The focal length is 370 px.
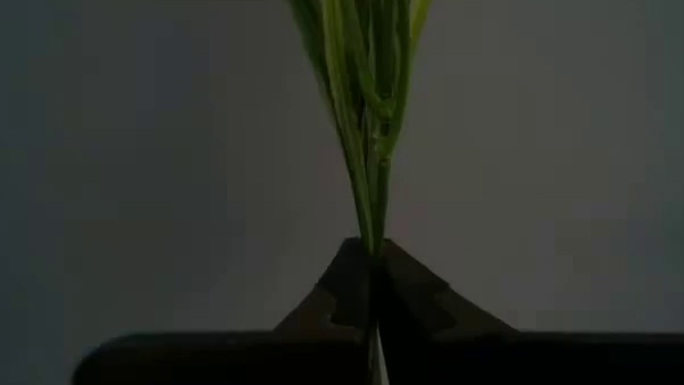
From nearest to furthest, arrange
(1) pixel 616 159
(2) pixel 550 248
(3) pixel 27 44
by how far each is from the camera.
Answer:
(3) pixel 27 44, (2) pixel 550 248, (1) pixel 616 159

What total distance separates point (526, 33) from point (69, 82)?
0.277m

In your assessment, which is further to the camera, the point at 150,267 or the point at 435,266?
the point at 435,266

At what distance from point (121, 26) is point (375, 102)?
0.429 ft

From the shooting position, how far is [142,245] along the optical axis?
0.524ft

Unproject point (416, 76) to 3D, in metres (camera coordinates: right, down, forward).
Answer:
(0.045, -0.070, 0.220)

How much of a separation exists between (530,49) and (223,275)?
0.255 metres

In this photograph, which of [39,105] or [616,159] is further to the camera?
[616,159]

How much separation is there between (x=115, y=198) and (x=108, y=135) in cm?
2.7

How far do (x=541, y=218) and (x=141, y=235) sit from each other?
0.849 ft

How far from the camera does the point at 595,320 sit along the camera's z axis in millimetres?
300

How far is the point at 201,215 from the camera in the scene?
17.0 centimetres

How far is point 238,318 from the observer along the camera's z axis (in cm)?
17.8

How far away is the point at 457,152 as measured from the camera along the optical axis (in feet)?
0.770

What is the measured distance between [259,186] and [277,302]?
0.059 metres

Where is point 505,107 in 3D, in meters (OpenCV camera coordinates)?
(0.112, -0.059, 0.253)

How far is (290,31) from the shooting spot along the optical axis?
0.615 feet

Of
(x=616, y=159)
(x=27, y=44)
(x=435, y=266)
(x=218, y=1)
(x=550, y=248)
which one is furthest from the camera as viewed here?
(x=616, y=159)

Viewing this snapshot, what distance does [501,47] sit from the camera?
0.824 feet

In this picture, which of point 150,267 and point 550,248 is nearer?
point 150,267

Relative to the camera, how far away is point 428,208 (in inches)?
8.90

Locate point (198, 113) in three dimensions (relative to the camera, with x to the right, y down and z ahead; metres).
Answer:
(-0.067, -0.037, 0.169)

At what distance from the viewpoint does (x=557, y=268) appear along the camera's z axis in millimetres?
278
